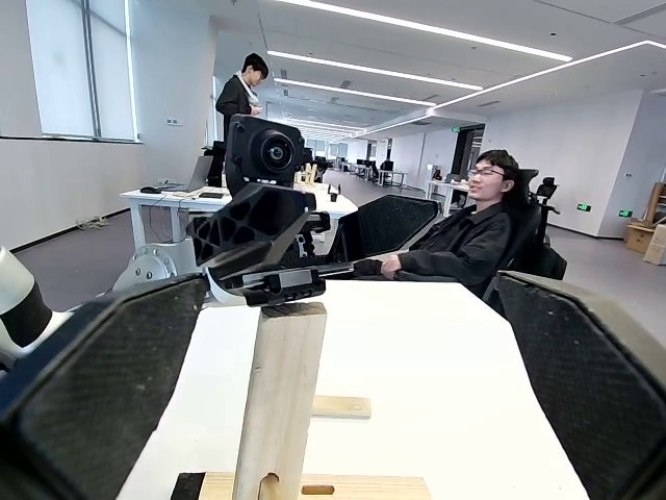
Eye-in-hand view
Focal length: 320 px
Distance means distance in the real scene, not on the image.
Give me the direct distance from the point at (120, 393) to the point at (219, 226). 0.110 m.
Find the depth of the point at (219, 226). 0.161 m.
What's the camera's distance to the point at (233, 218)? 0.153 m.
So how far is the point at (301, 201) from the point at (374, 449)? 0.322 m.
